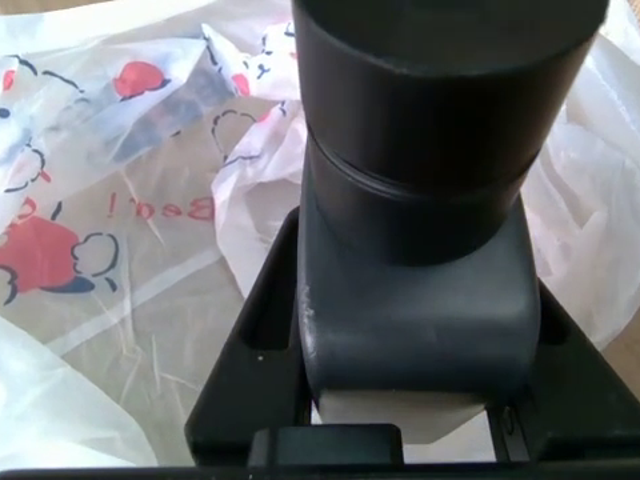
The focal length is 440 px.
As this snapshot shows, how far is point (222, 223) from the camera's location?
0.208m

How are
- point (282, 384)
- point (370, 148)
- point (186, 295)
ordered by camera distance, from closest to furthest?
point (370, 148) → point (282, 384) → point (186, 295)

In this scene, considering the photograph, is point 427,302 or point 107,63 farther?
point 107,63

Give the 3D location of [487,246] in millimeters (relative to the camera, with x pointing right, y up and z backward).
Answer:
(27, -1, -68)

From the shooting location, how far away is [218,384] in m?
0.075

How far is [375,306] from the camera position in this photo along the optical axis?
6.6 cm

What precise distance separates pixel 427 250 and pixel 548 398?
32 mm

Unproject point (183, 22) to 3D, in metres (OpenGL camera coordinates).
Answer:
(-0.062, 0.099, -0.200)

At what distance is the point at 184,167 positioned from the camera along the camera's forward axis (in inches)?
8.60

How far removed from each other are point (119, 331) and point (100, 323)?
0.010 m

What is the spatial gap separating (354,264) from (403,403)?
29 millimetres

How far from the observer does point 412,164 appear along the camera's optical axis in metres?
0.049

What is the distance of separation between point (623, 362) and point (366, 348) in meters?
0.188

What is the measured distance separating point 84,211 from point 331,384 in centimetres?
17.7

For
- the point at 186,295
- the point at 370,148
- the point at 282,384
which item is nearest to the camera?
the point at 370,148

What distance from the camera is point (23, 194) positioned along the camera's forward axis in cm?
19.5

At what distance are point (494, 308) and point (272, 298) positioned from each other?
0.146 ft

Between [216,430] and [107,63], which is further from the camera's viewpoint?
[107,63]

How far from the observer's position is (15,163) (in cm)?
19.4

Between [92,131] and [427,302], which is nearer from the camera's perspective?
[427,302]

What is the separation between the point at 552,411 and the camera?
0.066m

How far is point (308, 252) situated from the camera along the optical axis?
7.1cm

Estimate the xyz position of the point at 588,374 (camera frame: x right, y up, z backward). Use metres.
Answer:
(0.045, -0.023, -0.071)
